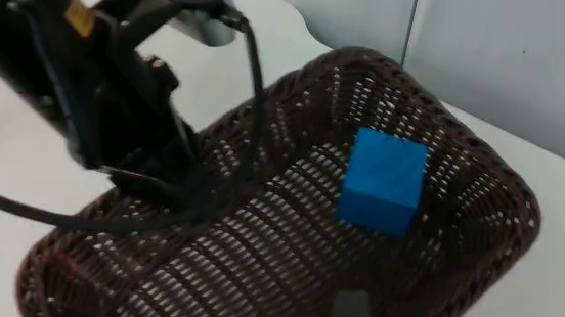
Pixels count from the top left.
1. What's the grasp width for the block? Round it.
Somewhere near 6 cm.
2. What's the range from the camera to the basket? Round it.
Roughly 51 cm from the viewpoint.
